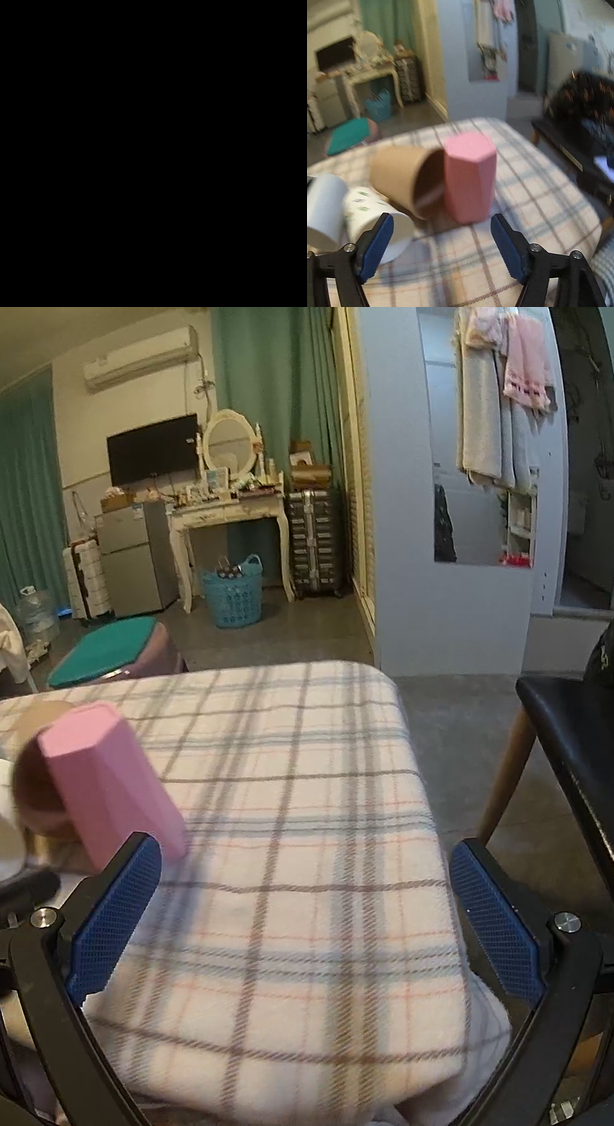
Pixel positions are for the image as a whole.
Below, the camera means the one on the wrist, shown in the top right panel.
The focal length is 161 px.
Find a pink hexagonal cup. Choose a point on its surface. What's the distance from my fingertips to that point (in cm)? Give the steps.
Where the fingertips would meet: pixel (441, 215), depth: about 13.1 cm
Pink hexagonal cup: pixel (468, 178), depth: about 15.0 cm
Forward = object depth - fingertip depth = 15.0 - 13.1 = 1.9 cm
Right of the fingertips: about 2.5 cm
Down from the fingertips: about -3.1 cm
Total distance = sqrt(forward^2 + right^2 + down^2) = sqrt(1.9^2 + 2.5^2 + (-3.1)^2) = 4.4 cm
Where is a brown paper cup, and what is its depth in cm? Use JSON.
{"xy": [405, 180], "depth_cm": 15.6}
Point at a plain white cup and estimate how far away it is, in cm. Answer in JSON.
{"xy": [322, 211], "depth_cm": 15.3}
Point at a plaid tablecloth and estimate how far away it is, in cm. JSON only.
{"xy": [538, 204], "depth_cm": 19.5}
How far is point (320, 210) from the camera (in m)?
0.153
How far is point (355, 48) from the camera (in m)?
1.647
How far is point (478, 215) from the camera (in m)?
0.182
